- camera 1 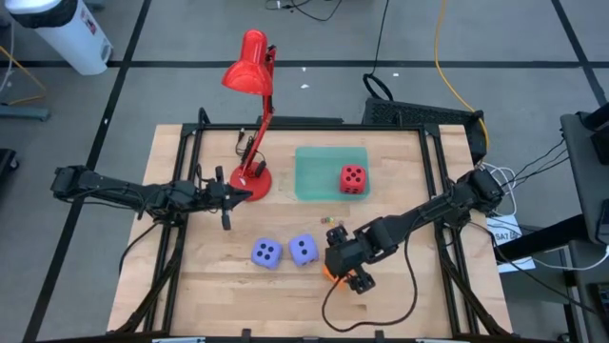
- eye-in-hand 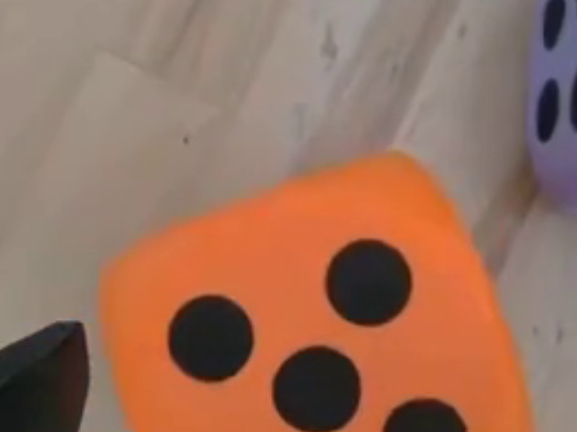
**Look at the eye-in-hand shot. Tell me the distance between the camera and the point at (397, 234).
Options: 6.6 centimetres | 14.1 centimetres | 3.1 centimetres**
14.1 centimetres

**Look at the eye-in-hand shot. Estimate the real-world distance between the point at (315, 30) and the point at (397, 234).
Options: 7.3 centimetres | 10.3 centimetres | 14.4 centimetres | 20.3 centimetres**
10.3 centimetres

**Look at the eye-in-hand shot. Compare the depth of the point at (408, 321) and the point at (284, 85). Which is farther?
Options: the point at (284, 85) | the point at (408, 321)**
the point at (284, 85)

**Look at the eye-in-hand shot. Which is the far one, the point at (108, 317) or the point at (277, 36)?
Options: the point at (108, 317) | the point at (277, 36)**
the point at (277, 36)

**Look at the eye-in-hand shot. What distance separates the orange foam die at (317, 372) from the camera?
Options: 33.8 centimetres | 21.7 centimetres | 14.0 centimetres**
14.0 centimetres

